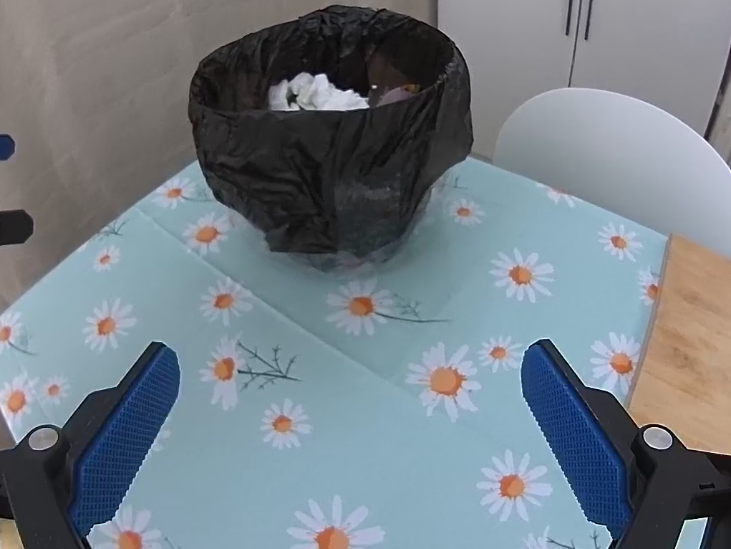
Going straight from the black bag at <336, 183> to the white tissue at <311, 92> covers 19 cm.
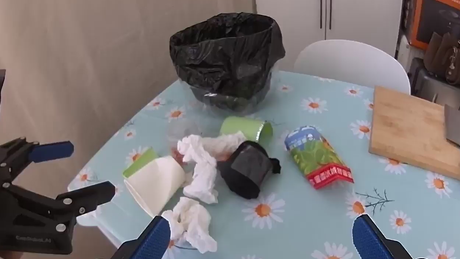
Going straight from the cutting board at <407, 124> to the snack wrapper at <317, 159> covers 25 cm.
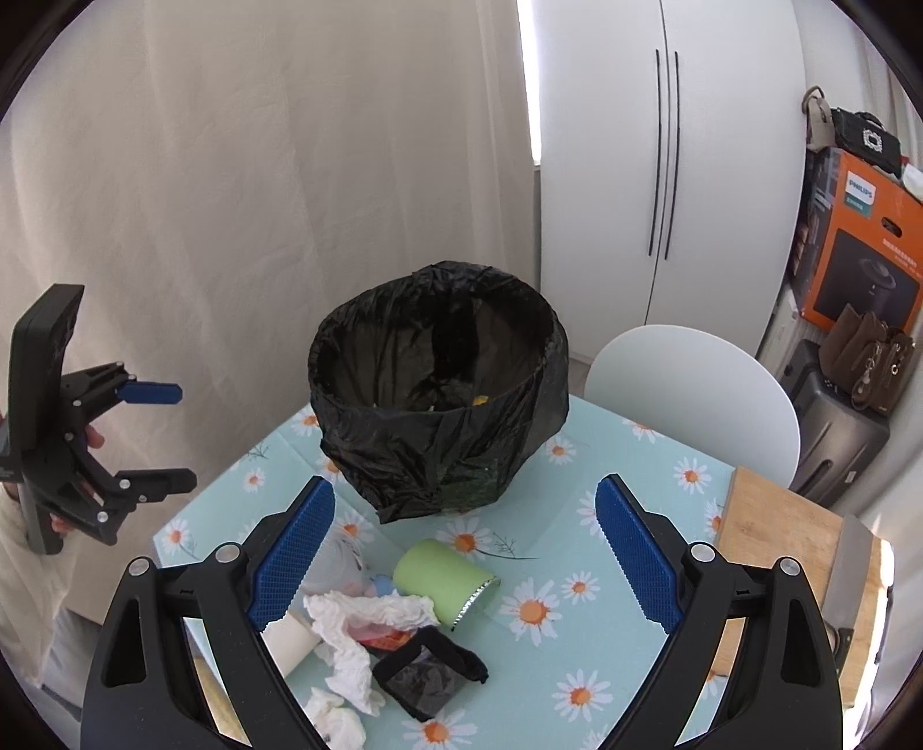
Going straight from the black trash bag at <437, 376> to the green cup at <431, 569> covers 28 cm.
